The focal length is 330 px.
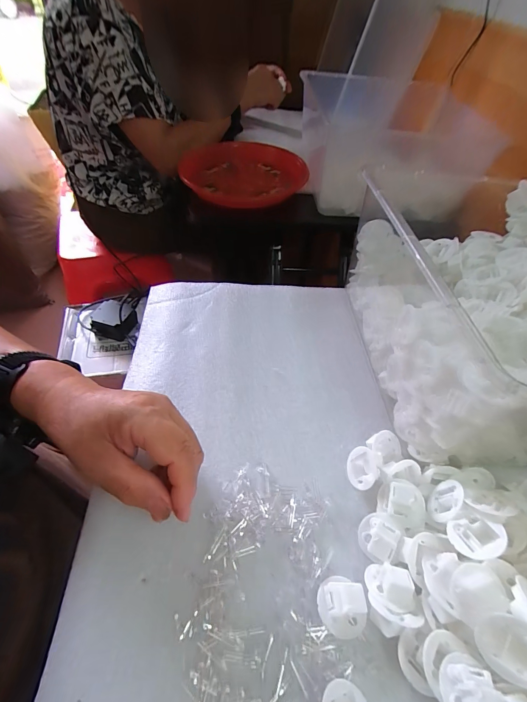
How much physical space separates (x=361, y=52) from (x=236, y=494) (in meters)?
0.801

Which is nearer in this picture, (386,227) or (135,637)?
(135,637)

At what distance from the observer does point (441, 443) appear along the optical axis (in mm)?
246

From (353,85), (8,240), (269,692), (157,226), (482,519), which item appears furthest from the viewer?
(8,240)

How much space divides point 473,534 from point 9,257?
5.094ft

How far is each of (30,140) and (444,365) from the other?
1626 millimetres

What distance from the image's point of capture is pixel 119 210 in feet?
2.614

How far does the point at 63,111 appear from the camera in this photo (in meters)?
0.671

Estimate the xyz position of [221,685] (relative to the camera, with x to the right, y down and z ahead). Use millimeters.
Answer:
(-24, 191, 189)

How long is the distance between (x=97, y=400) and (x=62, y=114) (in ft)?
2.467

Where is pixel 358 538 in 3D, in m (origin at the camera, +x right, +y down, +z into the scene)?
(0.070, 0.139, 0.246)

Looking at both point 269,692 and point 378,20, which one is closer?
point 269,692

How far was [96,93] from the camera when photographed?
0.597 m

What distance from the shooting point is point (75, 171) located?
74.7cm

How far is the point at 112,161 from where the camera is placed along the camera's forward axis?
0.738 meters

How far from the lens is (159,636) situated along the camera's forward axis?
0.202 meters

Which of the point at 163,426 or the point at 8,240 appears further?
the point at 8,240

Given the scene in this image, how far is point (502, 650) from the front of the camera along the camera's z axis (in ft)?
0.576

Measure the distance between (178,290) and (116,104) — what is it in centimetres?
46.7

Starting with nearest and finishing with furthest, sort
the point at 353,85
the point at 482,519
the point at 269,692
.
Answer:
the point at 269,692
the point at 482,519
the point at 353,85

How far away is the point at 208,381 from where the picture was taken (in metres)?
0.328

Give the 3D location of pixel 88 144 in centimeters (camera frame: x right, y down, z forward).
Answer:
(-37.6, -44.4, 71.2)

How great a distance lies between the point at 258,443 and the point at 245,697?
0.155 m
